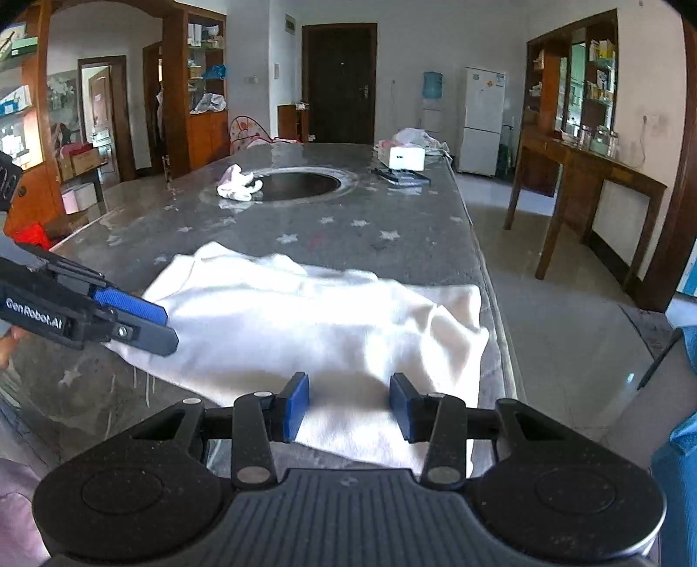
- Depth of the point at (619, 394) from the viewer, in mm? A rough figure will do. Number only.
= 939
- Tell me how far it is between the point at (565, 236) and the point at (398, 338). Measure in mm. A rough figure will do. Number only.
= 2732
- How far is the point at (406, 59) from me, looking through this camera, in mm? A rough figure will do. Number only.
= 3340
